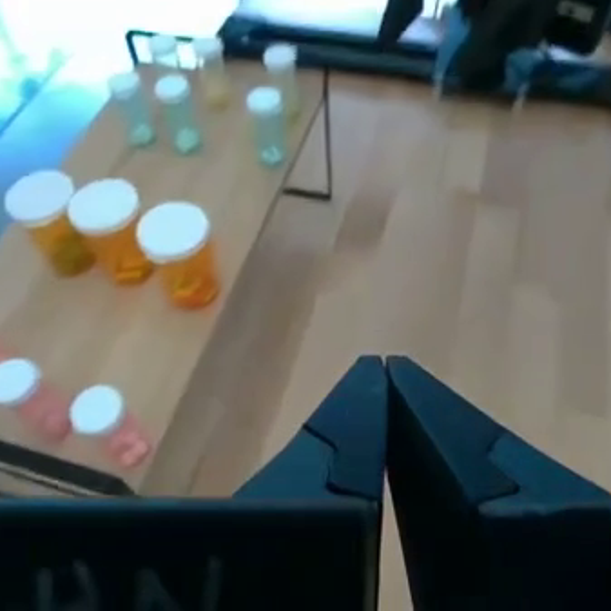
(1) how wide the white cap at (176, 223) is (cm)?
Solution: ~4.5 cm
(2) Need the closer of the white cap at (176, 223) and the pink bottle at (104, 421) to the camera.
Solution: the pink bottle
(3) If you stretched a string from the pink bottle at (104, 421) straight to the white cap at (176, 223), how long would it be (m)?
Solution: ~0.133 m
